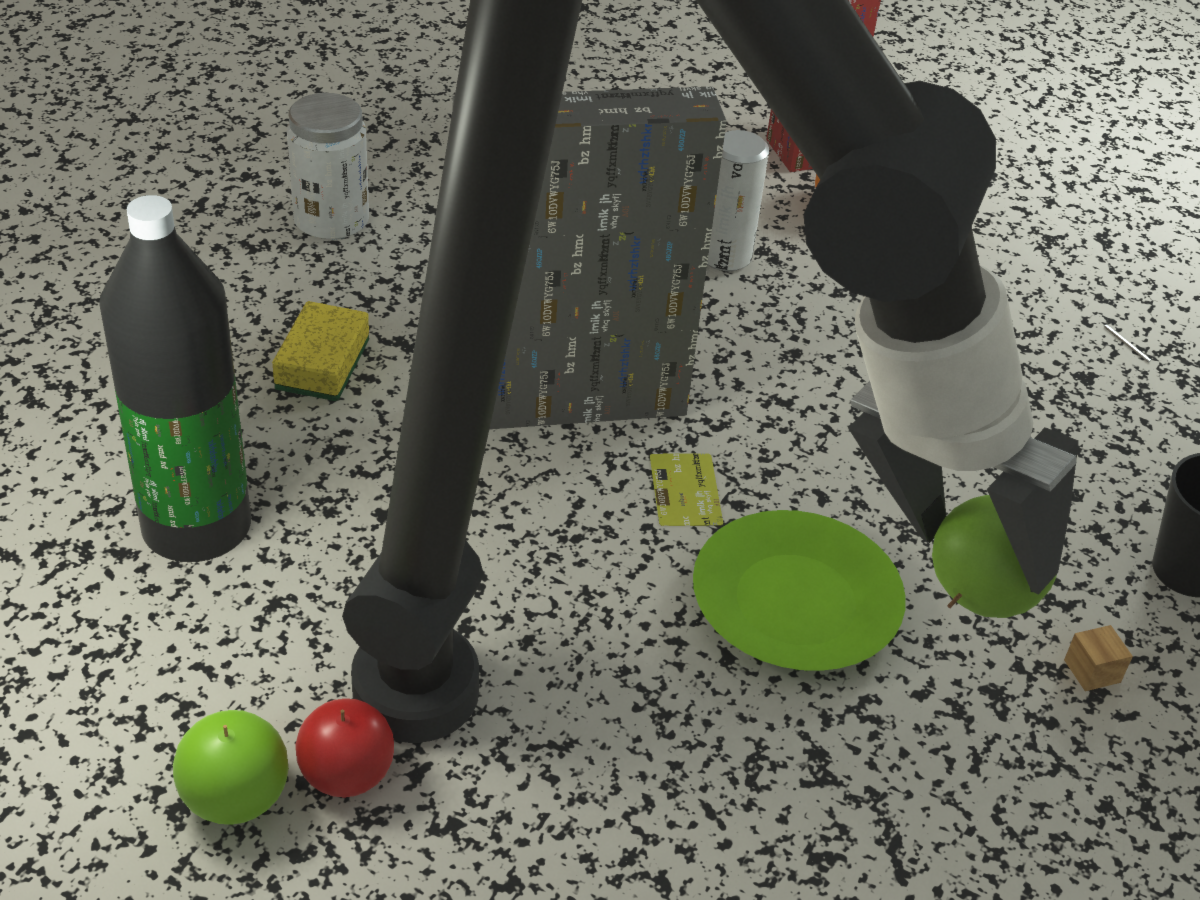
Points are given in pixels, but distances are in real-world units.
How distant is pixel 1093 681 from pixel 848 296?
496mm

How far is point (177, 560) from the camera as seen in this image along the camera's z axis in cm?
132.1

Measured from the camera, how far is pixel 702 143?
1283 mm

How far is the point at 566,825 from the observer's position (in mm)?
1168

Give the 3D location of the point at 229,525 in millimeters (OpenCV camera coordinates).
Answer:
(-293, 60, 1316)

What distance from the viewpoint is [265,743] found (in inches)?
44.26

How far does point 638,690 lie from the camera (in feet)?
4.127

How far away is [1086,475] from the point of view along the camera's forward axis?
57.56 inches

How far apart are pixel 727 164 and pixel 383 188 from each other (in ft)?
1.224

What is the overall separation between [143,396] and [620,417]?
0.440 meters

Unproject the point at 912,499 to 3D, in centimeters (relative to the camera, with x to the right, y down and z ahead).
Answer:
(17.5, 2.8, 92.9)

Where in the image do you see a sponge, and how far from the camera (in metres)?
(321, 351), 1.466 metres

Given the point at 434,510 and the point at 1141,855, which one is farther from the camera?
the point at 1141,855

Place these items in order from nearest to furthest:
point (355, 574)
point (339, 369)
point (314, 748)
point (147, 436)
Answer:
point (314, 748) → point (147, 436) → point (355, 574) → point (339, 369)

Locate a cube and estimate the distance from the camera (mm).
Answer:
[1098, 658], 1268 mm

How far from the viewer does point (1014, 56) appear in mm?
1982

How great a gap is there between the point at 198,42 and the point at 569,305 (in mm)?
753

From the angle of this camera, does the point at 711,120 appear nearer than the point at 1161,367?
Yes

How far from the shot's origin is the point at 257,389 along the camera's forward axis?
147.4 centimetres
